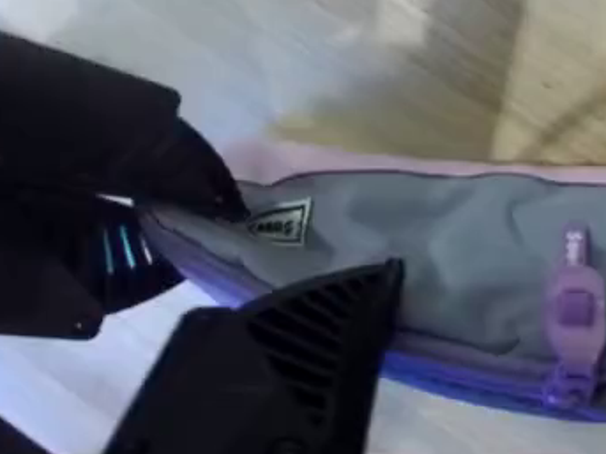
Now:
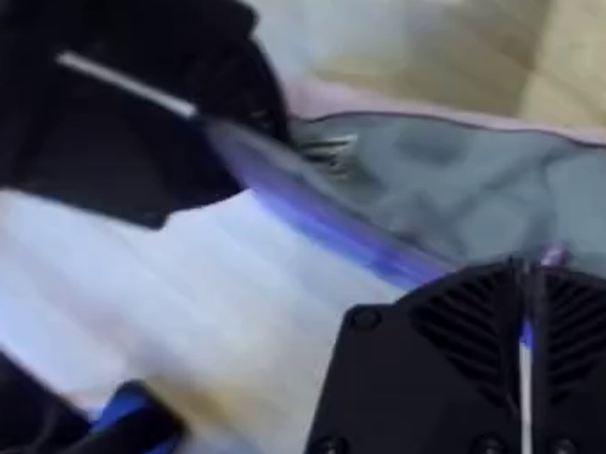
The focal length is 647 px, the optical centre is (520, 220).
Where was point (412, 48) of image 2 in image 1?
[373, 96]
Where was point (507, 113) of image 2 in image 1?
[477, 158]
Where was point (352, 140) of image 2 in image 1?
[306, 204]
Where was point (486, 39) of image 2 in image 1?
[450, 82]
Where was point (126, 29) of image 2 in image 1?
[21, 133]
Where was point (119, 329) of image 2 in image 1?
[108, 395]
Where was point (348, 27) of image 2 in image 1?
[305, 77]
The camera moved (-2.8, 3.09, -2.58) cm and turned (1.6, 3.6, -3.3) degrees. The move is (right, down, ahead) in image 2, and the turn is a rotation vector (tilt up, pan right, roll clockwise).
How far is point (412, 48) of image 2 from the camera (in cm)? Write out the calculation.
Same point in image 1: (373, 96)
Lens distortion: small
Without the rotation = (373, 96) rotated by (-1.6, -3.6, 3.3) degrees = (337, 103)
Shift in x = 337 - 412 = -75 px
Pixels from centre = 337 - 520 = -183 px
Depth = (focal length * move right - pixels from centre * move ahead) / shift = (647 * (-2.8) - (-183) * (-2.58)) / (-75) = (-1811.6 - 472.14) / (-75) = -2283.74 / (-75) = 30.4 cm
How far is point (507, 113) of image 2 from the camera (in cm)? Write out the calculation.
Same point in image 1: (477, 158)
Lens distortion: small
Without the rotation = (477, 158) rotated by (-1.6, -3.6, 3.3) degrees = (439, 172)
Shift in x = 439 - 507 = -68 px
Pixels from centre = 439 - 520 = -81 px
Depth = (focal length * move right - pixels from centre * move ahead) / shift = (647 * (-2.8) - (-81) * (-2.58)) / (-68) = (-1811.6 - 208.98) / (-68) = -2020.58 / (-68) = 29.7 cm
